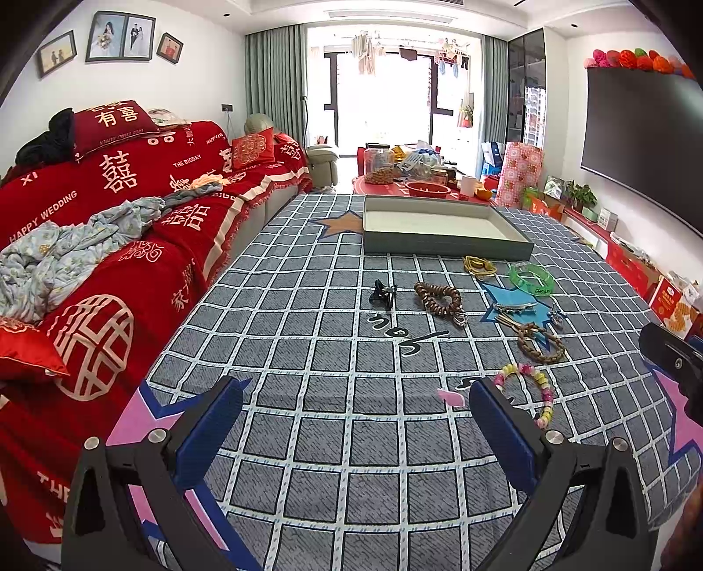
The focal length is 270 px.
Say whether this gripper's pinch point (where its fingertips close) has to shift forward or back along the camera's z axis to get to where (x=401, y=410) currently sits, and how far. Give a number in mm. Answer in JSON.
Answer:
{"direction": "forward", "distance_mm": 64}

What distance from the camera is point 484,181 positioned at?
2516mm

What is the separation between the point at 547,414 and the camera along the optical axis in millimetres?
169

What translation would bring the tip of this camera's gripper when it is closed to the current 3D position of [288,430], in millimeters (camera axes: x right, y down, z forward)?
(-49, 62, 51)

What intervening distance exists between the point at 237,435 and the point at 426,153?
1.658 metres

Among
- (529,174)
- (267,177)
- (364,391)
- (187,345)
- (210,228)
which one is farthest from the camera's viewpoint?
(529,174)

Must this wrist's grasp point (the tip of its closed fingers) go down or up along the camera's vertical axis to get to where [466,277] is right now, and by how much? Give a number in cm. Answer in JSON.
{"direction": "up", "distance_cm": 6.6}

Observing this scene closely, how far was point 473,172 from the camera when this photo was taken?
321.0 centimetres

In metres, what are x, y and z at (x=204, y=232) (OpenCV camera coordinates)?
(-0.594, -0.272, 0.936)

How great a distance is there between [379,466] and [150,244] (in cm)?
97.9

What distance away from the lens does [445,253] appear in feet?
1.307

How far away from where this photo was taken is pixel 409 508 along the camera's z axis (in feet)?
0.434

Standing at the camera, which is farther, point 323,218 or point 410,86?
point 410,86

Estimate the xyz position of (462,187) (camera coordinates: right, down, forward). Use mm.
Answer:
(534, -557, 1182)

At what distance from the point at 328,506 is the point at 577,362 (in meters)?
0.278

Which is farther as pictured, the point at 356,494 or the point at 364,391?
the point at 364,391

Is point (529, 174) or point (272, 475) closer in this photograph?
point (272, 475)

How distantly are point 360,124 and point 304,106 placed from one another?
1695mm

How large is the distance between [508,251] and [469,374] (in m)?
0.264

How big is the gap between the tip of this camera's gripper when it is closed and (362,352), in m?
0.117

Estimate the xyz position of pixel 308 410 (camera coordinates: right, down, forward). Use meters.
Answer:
(-0.036, 0.085, 0.196)

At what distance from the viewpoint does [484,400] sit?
3.52 inches

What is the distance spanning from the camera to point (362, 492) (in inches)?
5.65

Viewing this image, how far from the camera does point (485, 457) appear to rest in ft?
0.508

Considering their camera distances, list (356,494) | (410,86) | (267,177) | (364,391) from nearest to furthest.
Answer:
1. (356,494)
2. (364,391)
3. (267,177)
4. (410,86)

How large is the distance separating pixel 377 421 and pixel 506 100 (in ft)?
12.947

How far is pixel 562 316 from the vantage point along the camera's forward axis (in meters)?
0.278
